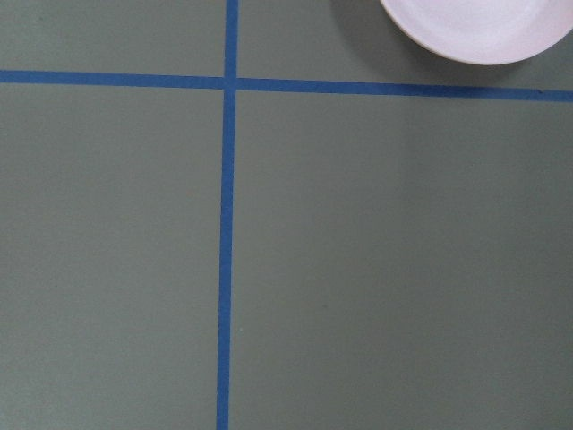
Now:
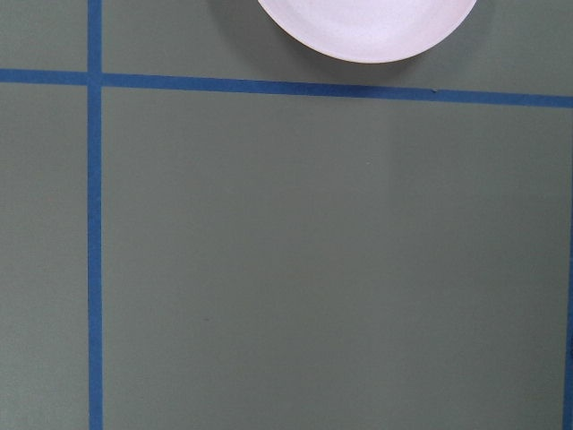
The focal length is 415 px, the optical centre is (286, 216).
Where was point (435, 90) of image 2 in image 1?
[542, 91]
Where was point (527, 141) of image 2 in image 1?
out of view
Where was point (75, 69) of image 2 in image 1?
[213, 74]
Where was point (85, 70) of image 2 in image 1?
[222, 75]
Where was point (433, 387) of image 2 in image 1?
[540, 376]
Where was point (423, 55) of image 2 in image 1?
[533, 58]
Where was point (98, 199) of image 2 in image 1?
[231, 192]
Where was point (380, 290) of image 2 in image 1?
[489, 281]
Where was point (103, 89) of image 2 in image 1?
[237, 92]
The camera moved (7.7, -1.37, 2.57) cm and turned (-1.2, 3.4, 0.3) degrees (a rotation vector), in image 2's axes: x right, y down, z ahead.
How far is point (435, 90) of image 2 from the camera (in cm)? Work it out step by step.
In image 1: (542, 91)
Lens distortion: small
Without the rotation = (542, 91) rotated by (1.2, -3.4, -0.3) degrees = (510, 85)
Shift in x = 510 - 435 = 75 px
Pixels from centre = 510 - 286 = 224 px
Depth = (focal length * move right - pixels from centre * move ahead) / shift = (415 * 7.7 - 224 * 2.57) / 75 = (3195.5 - 575.68) / 75 = 2619.82 / 75 = 34.9 cm
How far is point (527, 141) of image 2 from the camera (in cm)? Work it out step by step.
In image 1: out of view, so can't triangulate
Estimated depth ~ 35.6 cm
